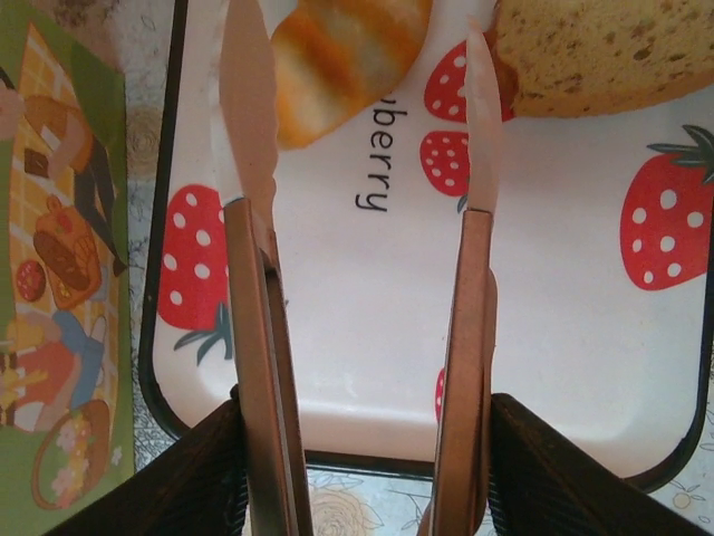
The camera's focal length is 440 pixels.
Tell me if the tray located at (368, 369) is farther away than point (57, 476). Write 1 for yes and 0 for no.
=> 1
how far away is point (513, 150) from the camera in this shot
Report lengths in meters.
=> 0.215 m.
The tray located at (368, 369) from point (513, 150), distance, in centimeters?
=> 13.0 cm.
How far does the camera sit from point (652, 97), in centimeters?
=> 19.4 cm.
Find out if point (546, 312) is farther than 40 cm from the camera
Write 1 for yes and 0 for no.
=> 0
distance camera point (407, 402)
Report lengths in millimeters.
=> 215 mm.
